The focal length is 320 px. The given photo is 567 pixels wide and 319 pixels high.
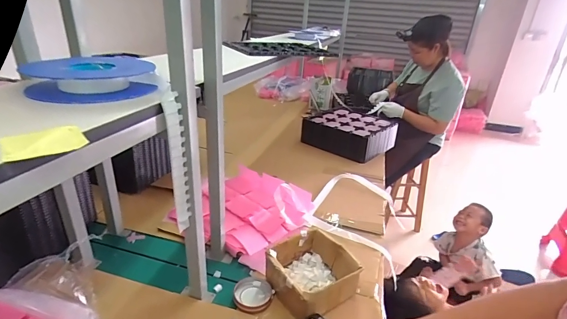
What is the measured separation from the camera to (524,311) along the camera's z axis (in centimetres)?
35.9

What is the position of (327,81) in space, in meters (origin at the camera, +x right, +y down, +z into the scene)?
(0.295, -0.529, 2.182)

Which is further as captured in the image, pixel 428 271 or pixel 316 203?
pixel 428 271

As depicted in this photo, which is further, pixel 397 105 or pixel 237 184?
pixel 397 105

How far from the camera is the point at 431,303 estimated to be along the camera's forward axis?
3.682 ft

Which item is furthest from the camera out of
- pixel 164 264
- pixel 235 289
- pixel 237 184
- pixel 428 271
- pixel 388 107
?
pixel 388 107

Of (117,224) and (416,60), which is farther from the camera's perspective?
(416,60)

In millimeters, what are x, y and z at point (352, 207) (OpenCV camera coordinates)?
(241, 167, 1131)

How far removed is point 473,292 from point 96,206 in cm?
181.7

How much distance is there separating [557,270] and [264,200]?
2288mm

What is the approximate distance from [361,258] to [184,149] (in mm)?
624

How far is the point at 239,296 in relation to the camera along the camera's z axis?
0.76 meters

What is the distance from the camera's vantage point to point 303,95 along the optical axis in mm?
2514

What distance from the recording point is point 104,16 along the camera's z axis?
0.96 metres

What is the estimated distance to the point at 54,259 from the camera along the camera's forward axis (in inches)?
24.31

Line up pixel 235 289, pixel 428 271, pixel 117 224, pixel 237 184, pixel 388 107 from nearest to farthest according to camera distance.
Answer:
pixel 235 289, pixel 117 224, pixel 237 184, pixel 428 271, pixel 388 107

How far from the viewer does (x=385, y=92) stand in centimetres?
214.2

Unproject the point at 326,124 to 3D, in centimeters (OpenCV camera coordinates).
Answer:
(21.6, -17.9, 164.5)

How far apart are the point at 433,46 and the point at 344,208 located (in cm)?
127.9

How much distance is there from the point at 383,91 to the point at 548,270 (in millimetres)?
1607

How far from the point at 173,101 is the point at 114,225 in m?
0.62

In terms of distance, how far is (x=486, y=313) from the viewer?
1.209 ft

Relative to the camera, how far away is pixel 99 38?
1042 millimetres
